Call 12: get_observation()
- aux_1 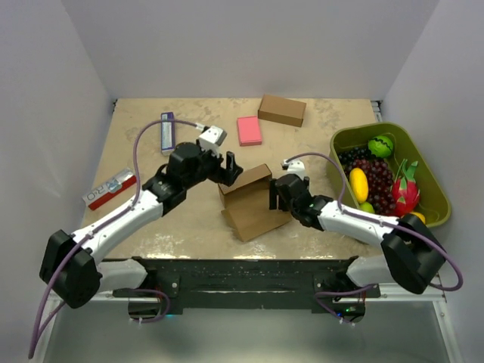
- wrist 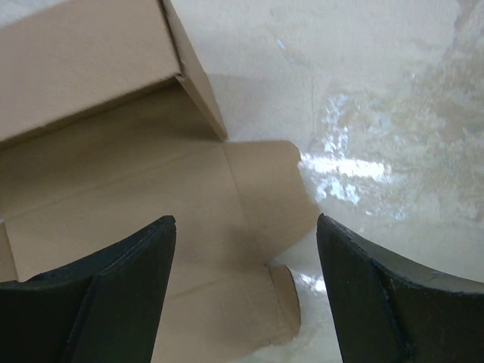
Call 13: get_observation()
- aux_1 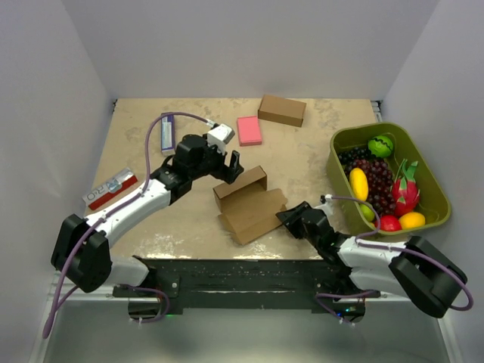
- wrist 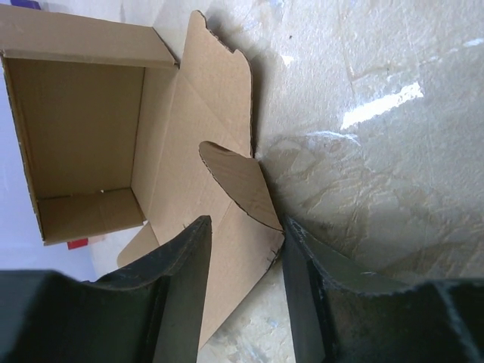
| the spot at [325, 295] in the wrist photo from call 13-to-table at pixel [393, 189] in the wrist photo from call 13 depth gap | 42 mm |
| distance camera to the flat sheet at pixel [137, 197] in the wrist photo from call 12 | 211 mm |
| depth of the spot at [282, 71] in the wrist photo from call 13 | 132 mm |
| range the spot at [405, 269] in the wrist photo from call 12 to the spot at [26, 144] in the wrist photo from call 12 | 254 mm |
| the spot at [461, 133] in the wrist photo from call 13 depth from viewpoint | 86 mm |
